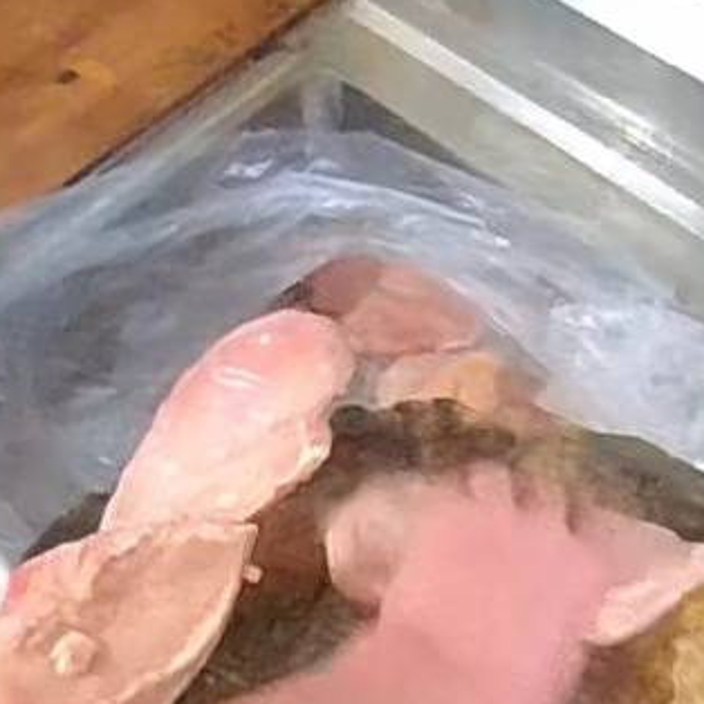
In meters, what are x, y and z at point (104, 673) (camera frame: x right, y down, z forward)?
(-0.113, 0.146, 0.598)

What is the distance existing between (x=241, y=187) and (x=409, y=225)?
4.96 inches

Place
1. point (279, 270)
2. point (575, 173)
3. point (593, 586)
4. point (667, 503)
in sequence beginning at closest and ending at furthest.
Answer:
1. point (593, 586)
2. point (667, 503)
3. point (575, 173)
4. point (279, 270)

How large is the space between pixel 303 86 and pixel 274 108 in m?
0.030

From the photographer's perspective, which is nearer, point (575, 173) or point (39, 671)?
point (39, 671)

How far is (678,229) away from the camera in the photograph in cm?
89.0

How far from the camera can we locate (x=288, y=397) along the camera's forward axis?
0.650m

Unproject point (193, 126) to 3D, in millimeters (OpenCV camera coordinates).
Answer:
(-113, -161, 916)

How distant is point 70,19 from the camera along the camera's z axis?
95.3 centimetres

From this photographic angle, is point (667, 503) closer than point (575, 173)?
Yes

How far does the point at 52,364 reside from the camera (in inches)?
36.03

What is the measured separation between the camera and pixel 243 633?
0.647m

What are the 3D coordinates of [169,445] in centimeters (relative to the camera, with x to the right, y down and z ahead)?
(-9.3, 4.7, 66.6)

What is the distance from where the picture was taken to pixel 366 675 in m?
0.497

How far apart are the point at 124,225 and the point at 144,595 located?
0.339 metres

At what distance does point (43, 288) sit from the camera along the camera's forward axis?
856 mm

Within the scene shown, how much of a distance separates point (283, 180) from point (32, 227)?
0.185 m

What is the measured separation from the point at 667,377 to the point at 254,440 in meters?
0.310

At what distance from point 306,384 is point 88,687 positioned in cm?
17.4

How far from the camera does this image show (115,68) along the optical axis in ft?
3.065

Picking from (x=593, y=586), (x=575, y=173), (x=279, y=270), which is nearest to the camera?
(x=593, y=586)

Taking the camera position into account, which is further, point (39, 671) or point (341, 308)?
point (341, 308)

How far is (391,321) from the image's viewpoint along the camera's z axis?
1.055m
